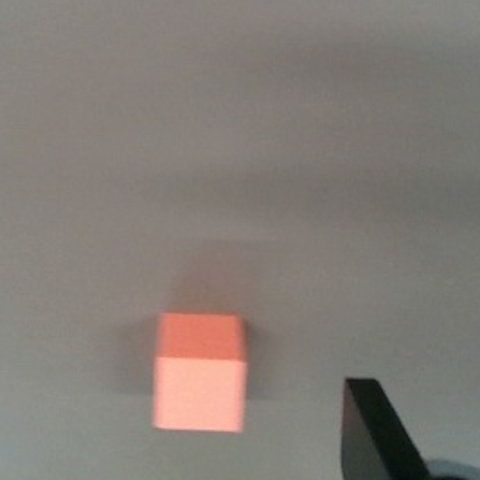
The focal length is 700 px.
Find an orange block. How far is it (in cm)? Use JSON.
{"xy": [198, 376], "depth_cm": 49.9}
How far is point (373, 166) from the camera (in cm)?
50.5
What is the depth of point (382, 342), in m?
0.556
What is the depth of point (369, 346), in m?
0.557
